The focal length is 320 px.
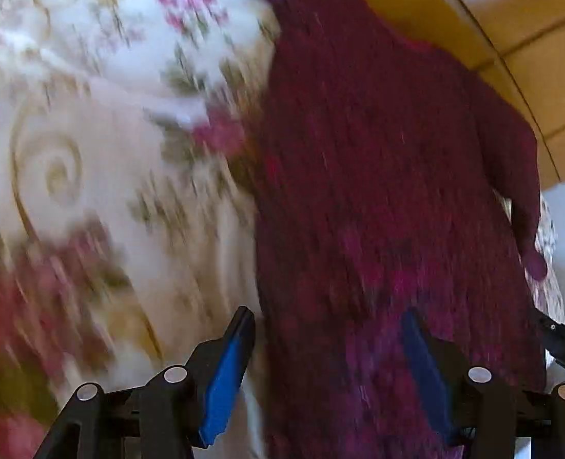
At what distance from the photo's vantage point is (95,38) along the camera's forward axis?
0.115 metres

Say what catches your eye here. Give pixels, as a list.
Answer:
- fuzzy maroon knit sweater [381,201]

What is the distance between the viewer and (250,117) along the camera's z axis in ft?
0.511

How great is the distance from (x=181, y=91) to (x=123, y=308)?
10.1cm

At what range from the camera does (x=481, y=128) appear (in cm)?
37.8

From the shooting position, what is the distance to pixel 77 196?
91 millimetres

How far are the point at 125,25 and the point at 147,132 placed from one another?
0.077m

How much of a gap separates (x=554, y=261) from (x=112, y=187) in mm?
1392

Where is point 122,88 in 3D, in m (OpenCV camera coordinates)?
(-0.073, -0.061, 0.117)

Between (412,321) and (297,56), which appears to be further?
(297,56)

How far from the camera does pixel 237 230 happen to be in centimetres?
12.8

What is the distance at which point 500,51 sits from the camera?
18.11 inches

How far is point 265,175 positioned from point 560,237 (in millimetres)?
1339

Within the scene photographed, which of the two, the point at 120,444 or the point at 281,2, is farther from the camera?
the point at 281,2

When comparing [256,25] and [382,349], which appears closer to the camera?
[382,349]

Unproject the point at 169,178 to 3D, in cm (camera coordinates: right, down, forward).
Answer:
(-4.4, -2.0, 11.6)

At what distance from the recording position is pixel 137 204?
0.343 ft

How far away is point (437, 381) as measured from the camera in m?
0.071
